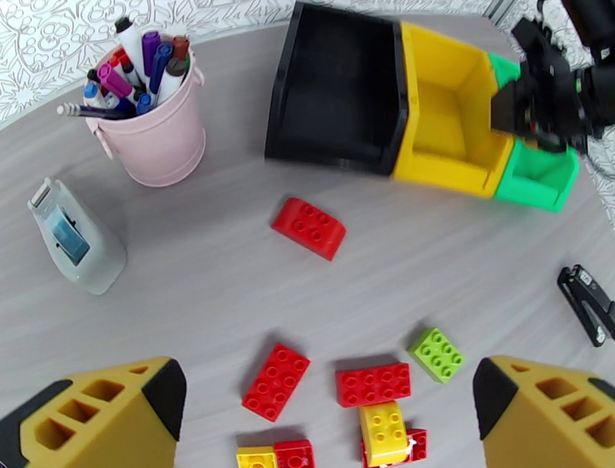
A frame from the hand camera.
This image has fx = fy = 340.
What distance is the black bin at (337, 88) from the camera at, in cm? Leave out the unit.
36.8
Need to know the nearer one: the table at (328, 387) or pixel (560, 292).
table at (328, 387)
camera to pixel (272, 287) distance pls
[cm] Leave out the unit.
29.9
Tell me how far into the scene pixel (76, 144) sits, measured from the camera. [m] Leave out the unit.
0.305
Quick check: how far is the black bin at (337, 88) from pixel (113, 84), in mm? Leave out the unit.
253
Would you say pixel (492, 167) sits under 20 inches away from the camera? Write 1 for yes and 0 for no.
1
